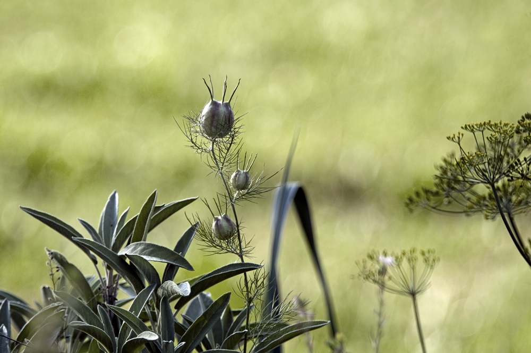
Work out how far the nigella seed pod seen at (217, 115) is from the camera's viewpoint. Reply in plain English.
Around 50.1 cm.
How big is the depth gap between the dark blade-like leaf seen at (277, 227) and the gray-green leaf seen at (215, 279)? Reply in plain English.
About 12.1 cm further away.
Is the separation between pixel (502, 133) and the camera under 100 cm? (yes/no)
Yes.
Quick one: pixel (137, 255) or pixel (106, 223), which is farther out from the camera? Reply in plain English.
The farther one is pixel (106, 223).
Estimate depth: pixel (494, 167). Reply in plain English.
It's roughly 56.6 cm from the lens.
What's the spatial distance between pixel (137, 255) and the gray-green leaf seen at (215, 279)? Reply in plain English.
Somewhere around 5.7 cm.
